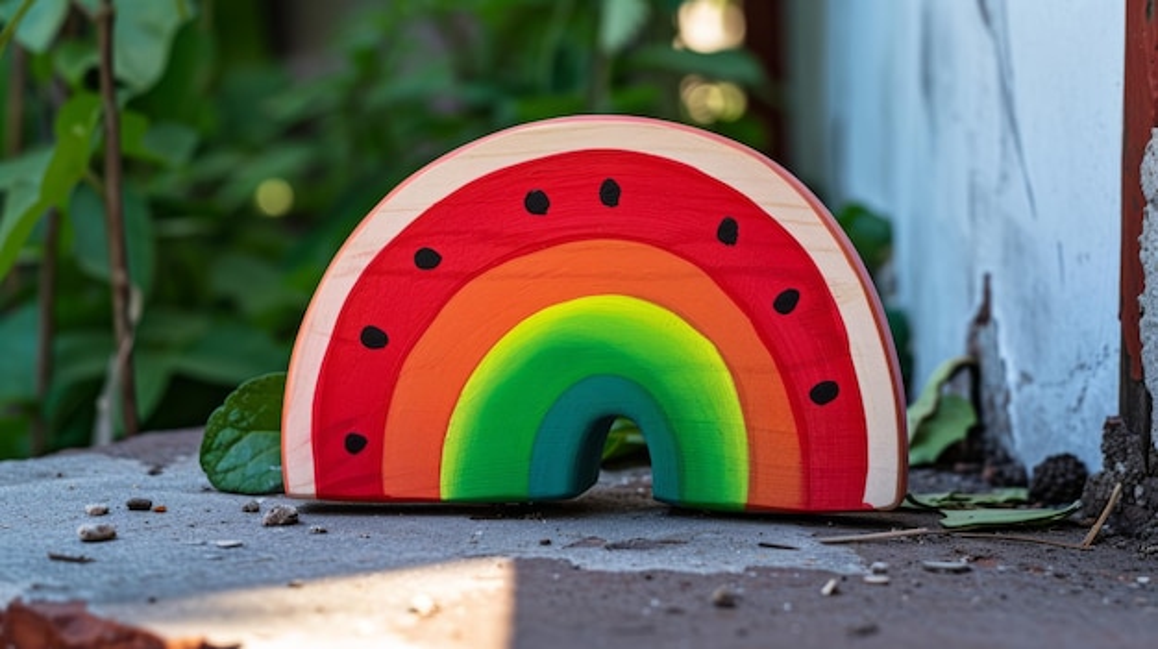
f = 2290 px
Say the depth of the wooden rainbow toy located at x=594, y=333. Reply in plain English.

The estimated depth of the wooden rainbow toy located at x=594, y=333 from the camera is 657 millimeters.

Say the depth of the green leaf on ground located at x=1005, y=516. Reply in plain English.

The estimated depth of the green leaf on ground located at x=1005, y=516 from the camera is 662 millimeters.

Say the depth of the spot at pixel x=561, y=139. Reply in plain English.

The estimated depth of the spot at pixel x=561, y=139 from the camera is 656 millimeters.

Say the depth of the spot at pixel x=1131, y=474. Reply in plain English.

The estimated depth of the spot at pixel x=1131, y=474 from the camera is 647 millimeters.

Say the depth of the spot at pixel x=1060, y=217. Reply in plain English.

The estimated depth of the spot at pixel x=1060, y=217 from the camera is 722 millimeters.

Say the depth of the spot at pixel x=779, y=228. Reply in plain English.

The estimated depth of the spot at pixel x=779, y=228 from the camera is 647 millimeters.

